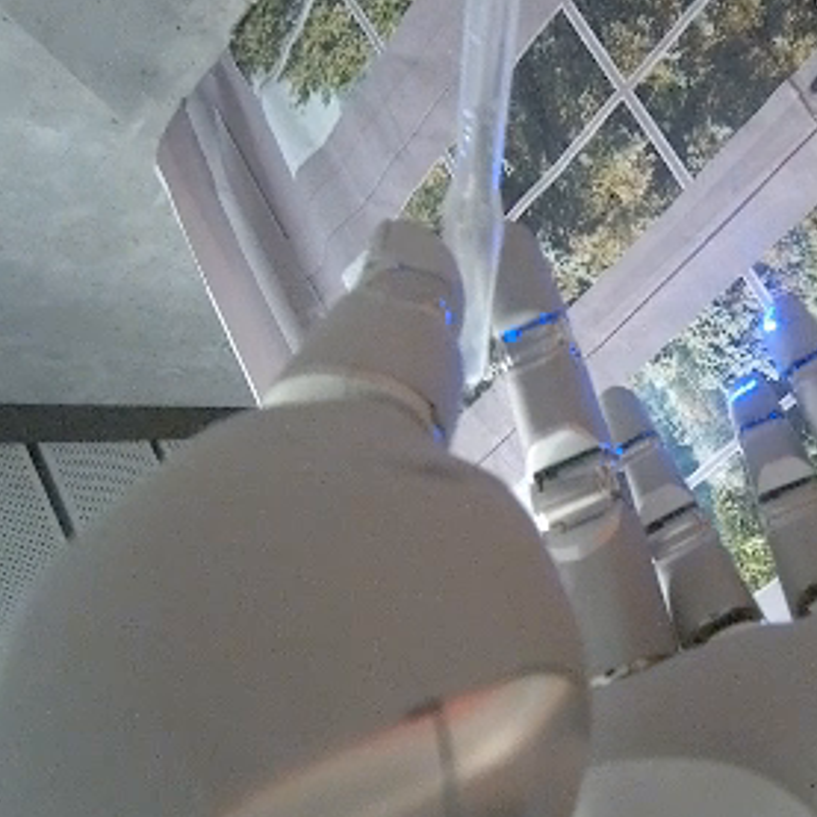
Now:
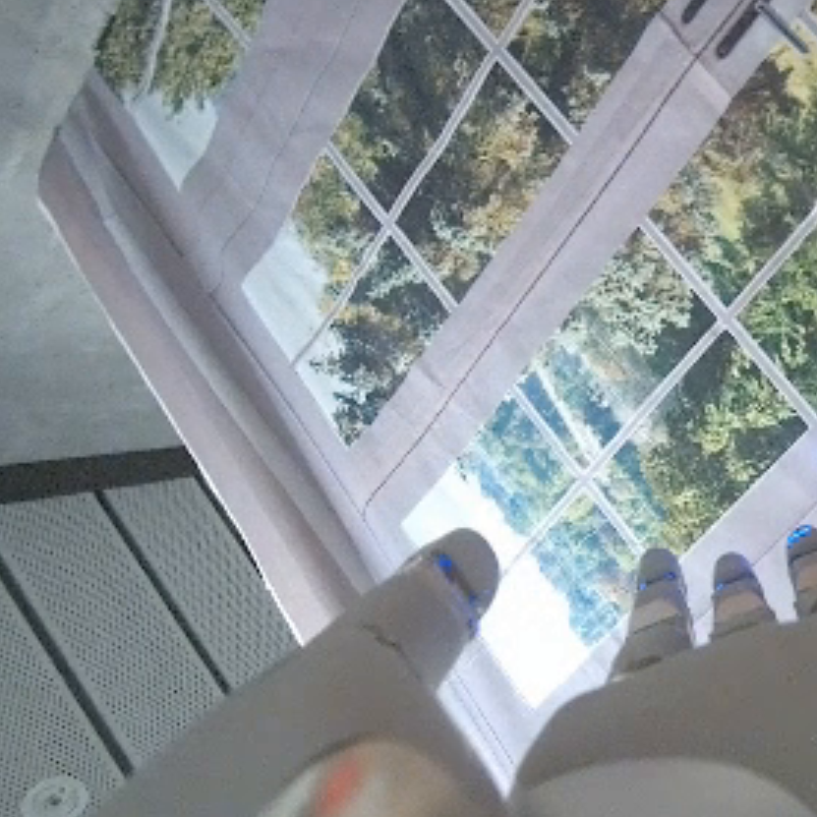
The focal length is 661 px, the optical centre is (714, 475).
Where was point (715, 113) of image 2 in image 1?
out of view
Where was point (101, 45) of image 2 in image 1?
[238, 30]
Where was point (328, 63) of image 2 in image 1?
[456, 78]
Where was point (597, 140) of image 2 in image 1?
[711, 189]
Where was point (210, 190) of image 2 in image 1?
[324, 180]
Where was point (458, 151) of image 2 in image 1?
[572, 180]
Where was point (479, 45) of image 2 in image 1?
[607, 83]
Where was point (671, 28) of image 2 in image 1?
[798, 94]
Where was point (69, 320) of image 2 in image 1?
[157, 276]
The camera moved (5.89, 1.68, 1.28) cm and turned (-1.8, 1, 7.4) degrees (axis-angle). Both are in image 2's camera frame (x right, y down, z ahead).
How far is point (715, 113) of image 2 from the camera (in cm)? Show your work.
Same point in image 1: out of view, so can't triangulate
Depth ~ 55.8 cm
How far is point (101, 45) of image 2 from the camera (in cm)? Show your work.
Same point in image 1: (238, 30)
Lens distortion: small, but non-square pixels can throw off triangulation
Depth ~ 80.7 cm
